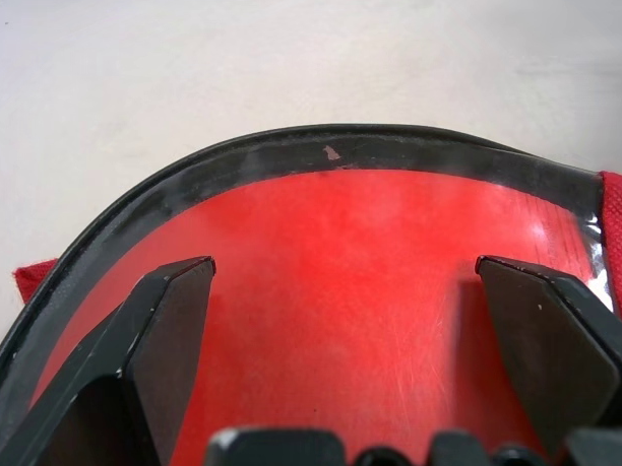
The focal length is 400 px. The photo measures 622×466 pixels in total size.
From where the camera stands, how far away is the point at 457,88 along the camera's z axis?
0.186 metres

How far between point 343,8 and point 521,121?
0.151 metres

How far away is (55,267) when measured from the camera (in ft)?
0.378

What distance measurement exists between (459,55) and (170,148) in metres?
0.153

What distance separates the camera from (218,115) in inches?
7.46

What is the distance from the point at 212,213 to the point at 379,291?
0.059 metres

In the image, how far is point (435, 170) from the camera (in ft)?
0.425

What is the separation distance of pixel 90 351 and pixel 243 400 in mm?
42

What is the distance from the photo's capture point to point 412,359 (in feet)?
0.312

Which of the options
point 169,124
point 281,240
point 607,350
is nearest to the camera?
point 607,350

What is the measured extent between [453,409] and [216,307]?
0.063 metres

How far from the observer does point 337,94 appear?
19.2 centimetres

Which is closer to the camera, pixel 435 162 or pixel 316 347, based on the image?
pixel 316 347

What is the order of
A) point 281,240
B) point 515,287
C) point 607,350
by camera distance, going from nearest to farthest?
point 607,350
point 515,287
point 281,240

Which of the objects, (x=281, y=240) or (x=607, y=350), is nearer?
(x=607, y=350)

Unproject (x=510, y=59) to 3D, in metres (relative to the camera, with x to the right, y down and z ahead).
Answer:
(0.100, -0.087, 0.198)

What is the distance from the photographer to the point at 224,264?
0.116 metres

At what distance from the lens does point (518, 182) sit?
0.122 metres

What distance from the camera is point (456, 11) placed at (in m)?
0.238

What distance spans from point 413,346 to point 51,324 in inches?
3.73

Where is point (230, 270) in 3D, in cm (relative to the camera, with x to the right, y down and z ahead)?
(-2.3, 1.1, 11.4)

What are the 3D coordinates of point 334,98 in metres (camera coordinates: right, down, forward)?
(0.011, -0.064, 0.190)

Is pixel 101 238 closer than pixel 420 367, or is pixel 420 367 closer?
pixel 420 367
